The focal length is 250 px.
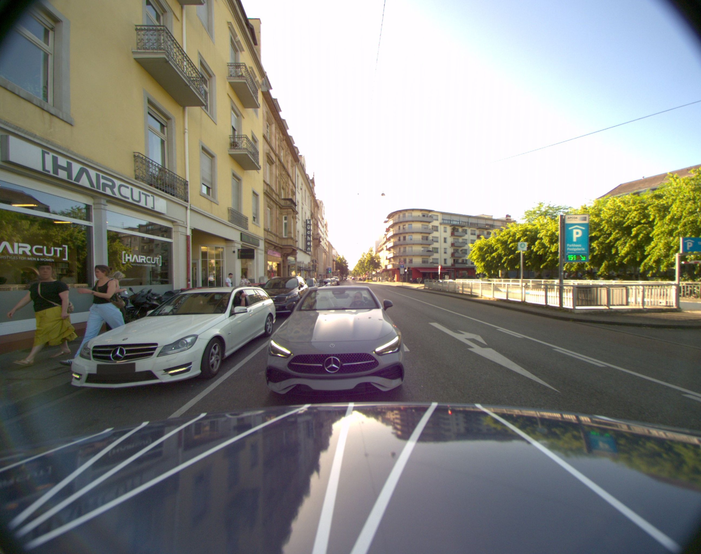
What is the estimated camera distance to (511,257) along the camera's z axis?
2817 cm

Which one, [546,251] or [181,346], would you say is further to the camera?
[546,251]

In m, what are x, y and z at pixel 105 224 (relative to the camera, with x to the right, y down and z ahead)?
(-6.89, -1.53, 6.88)

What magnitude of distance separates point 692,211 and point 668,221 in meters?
2.38

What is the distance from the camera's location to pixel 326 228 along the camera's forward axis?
2775 inches

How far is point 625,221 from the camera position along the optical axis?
17722 mm

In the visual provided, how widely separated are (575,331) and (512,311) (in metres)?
4.12

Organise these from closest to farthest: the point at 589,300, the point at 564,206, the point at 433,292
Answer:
the point at 589,300 → the point at 433,292 → the point at 564,206

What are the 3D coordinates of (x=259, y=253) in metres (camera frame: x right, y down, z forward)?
(-6.79, -1.96, 18.06)

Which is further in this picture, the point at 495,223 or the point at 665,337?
the point at 495,223

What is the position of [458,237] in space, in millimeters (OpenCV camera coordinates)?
(28741, -11477, 66711)

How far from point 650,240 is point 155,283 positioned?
1133 inches

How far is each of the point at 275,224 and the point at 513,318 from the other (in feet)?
63.0

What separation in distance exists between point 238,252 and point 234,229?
4.40ft

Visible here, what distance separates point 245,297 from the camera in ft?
19.5

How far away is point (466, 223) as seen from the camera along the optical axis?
68.0 meters

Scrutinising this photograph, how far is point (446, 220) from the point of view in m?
64.9

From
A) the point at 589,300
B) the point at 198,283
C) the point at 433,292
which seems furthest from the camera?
the point at 433,292

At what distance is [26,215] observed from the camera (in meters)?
5.26

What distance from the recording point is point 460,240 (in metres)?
67.2

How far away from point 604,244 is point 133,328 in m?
28.0

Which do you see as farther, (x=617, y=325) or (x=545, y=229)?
(x=545, y=229)

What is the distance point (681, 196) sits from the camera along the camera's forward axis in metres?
14.0
